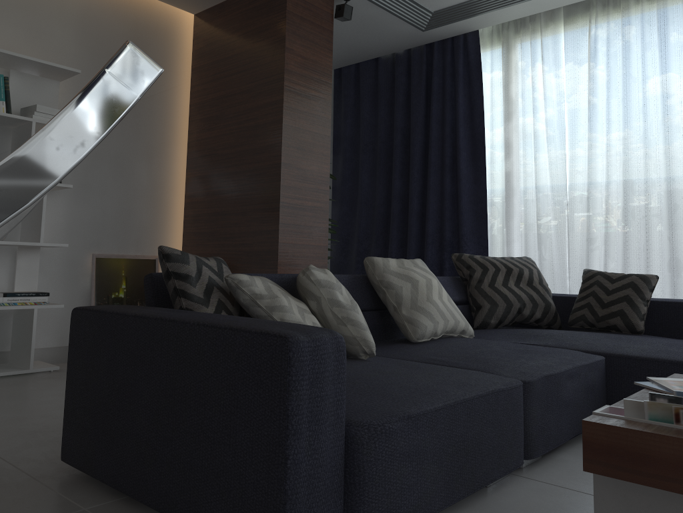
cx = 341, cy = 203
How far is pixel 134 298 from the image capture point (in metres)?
4.13

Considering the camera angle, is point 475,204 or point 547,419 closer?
point 547,419

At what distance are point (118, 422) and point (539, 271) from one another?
268cm

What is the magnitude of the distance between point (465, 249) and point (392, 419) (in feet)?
11.0

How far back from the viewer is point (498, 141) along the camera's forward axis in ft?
15.2

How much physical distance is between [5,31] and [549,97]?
12.1ft

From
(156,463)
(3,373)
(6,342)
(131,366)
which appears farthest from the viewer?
(6,342)

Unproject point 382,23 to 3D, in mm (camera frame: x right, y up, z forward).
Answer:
(321, 1415, 4617)

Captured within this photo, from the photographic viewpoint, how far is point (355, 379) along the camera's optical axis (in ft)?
5.43

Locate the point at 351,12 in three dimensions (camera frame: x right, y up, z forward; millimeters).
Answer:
(69, 1372, 4227)

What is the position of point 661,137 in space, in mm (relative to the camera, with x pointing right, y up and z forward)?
(2095, 435, 3852)

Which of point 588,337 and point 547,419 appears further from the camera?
point 588,337

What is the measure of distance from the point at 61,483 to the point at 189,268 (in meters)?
0.71

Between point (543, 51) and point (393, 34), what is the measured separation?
1.20 m

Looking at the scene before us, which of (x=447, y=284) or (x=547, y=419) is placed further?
(x=447, y=284)

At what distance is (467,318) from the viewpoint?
11.1 feet

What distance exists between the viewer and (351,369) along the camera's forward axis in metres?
1.80

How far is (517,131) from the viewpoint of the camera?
455 cm

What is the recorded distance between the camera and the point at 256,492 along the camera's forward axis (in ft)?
4.02

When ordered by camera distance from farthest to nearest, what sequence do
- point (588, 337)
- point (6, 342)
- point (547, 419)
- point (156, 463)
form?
point (6, 342)
point (588, 337)
point (547, 419)
point (156, 463)

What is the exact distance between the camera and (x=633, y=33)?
403 cm

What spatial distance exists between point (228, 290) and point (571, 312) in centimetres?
218

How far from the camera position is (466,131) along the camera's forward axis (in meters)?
4.75
